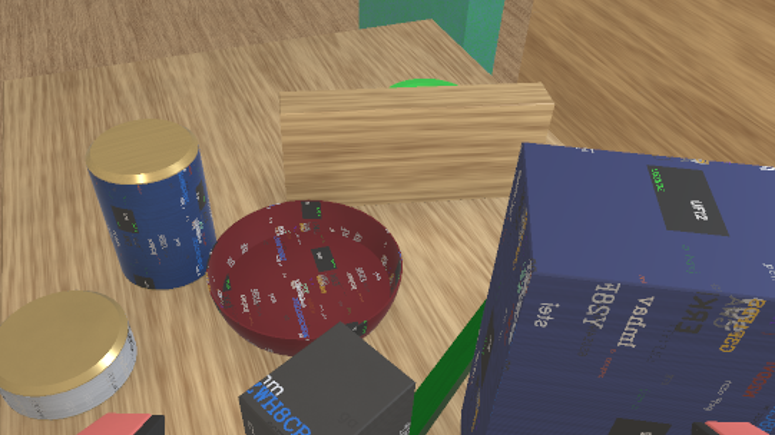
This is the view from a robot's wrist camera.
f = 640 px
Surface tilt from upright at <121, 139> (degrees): 90°
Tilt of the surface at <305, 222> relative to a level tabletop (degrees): 71°
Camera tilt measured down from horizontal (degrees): 41°
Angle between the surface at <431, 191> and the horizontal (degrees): 90°
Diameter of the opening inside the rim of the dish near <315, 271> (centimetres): 14 centimeters
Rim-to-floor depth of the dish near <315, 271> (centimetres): 3 centimeters
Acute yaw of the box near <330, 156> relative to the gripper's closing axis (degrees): 8°
